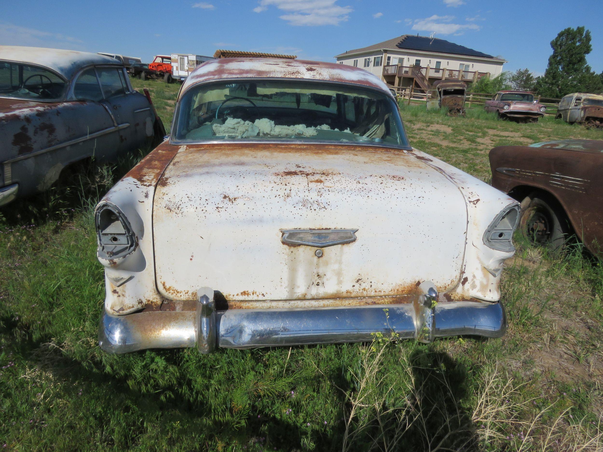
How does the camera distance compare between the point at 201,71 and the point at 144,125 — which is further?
the point at 144,125

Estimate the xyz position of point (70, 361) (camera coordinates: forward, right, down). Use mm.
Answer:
(2143, -1277, 753)

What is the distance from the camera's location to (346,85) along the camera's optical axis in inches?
114

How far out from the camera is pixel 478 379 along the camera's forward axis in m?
2.13

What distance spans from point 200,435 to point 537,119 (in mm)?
19998

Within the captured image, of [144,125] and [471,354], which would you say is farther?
[144,125]

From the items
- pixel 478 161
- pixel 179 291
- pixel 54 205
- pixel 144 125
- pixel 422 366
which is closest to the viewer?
pixel 179 291

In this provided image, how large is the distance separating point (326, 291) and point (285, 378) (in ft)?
1.90

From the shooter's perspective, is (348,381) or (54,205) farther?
(54,205)

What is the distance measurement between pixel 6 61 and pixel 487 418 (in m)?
5.43

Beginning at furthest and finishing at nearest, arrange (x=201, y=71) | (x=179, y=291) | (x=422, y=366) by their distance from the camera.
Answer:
1. (x=201, y=71)
2. (x=422, y=366)
3. (x=179, y=291)

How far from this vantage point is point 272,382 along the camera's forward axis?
2055 millimetres

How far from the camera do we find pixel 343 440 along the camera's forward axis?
1674 mm

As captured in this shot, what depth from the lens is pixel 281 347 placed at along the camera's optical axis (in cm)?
233

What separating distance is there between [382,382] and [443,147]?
8.33 metres

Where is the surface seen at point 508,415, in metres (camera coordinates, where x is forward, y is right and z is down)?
(1.90, 1.02, 0.93)

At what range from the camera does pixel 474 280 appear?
197 cm

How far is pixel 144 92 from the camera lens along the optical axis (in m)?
6.03

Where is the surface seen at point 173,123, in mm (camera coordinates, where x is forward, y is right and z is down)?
(2705, -894, -716)

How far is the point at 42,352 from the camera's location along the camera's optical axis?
2221mm

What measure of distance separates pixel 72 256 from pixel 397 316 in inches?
97.5

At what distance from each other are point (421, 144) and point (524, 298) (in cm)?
716

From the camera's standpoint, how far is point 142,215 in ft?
5.57
